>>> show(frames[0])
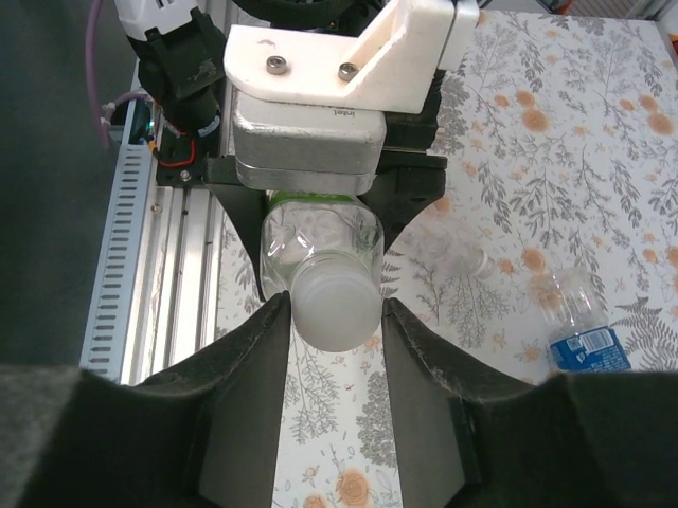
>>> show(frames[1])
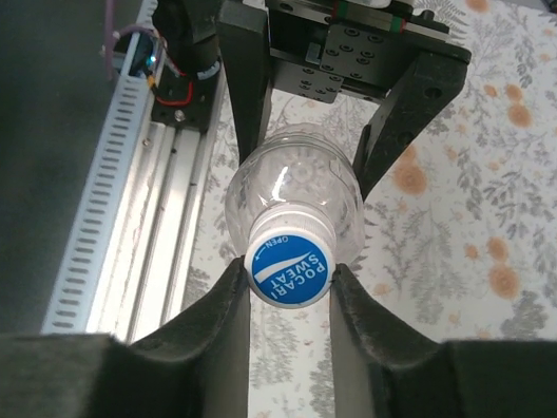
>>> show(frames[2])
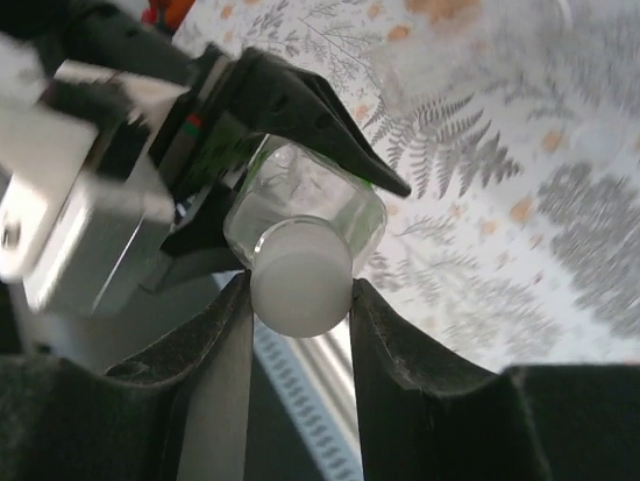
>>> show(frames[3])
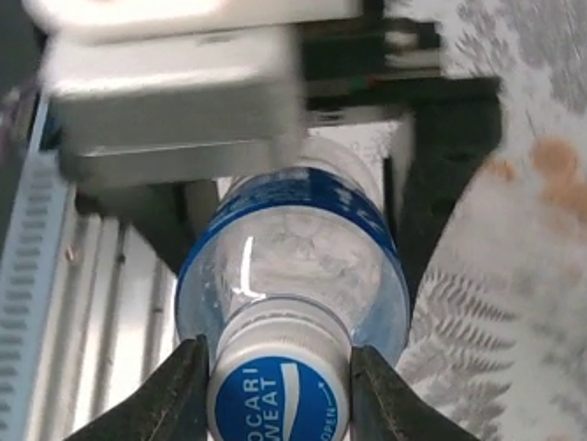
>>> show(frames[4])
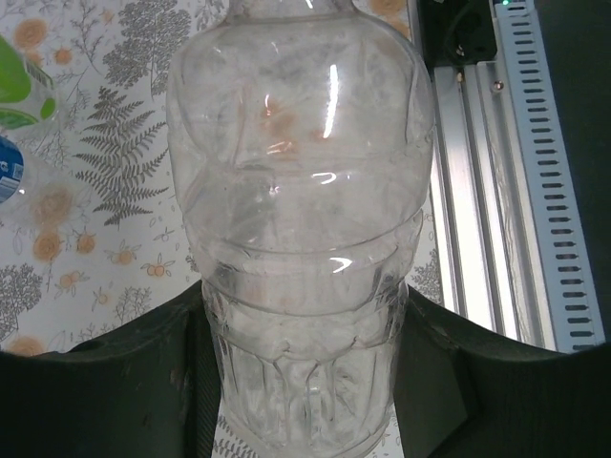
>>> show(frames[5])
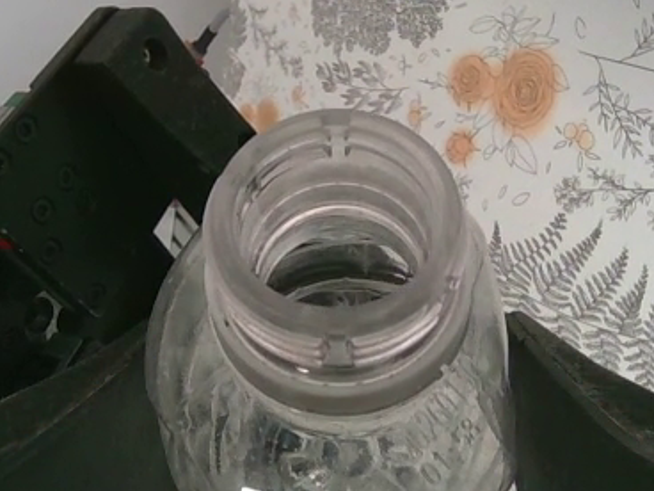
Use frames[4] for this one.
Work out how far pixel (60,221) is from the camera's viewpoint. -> 36.7 cm
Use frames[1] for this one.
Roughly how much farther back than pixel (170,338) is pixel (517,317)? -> 40.5 cm
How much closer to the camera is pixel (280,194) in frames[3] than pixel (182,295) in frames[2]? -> 41.2 cm
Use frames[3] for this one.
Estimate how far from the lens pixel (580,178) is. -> 45.3 cm
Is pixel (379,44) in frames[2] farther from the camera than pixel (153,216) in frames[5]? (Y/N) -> Y
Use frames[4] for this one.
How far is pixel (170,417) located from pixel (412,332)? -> 6.4 cm
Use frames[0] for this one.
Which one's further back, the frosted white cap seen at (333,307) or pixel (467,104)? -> pixel (467,104)
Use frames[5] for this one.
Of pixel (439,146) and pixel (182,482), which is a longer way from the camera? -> pixel (439,146)
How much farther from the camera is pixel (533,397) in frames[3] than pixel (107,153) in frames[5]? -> 21.4 cm
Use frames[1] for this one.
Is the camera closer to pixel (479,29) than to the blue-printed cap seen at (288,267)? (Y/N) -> N
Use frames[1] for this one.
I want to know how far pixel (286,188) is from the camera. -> 17.0 cm
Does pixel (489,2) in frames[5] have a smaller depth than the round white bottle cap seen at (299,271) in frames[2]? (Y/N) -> N
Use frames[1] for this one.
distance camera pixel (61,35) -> 54.2 cm
